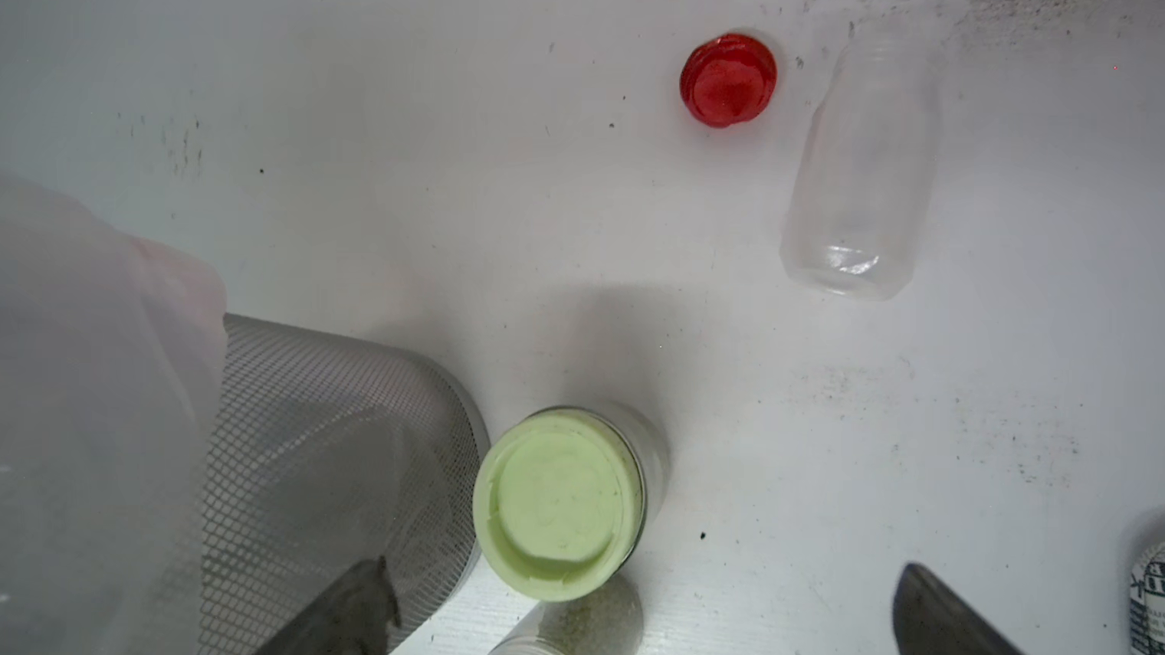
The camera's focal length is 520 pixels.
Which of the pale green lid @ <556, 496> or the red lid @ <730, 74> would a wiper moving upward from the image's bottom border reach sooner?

the pale green lid

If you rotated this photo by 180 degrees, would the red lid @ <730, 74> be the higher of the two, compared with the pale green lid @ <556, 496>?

no

